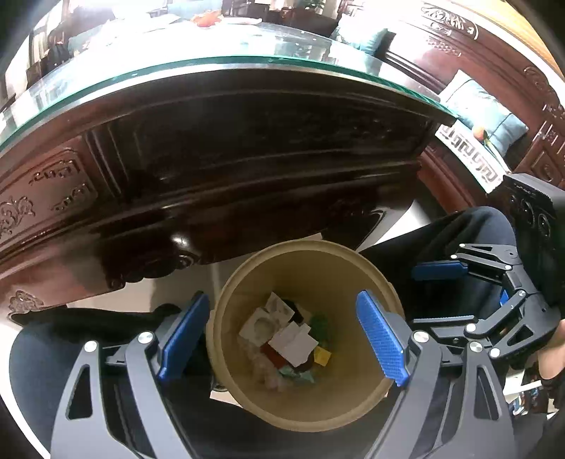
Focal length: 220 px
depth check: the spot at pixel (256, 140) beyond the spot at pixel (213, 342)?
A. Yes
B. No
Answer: B
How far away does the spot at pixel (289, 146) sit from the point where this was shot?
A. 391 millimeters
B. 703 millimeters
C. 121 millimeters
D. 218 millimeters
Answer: D
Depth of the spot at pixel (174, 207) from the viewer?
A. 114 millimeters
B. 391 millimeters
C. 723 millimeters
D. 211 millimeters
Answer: D
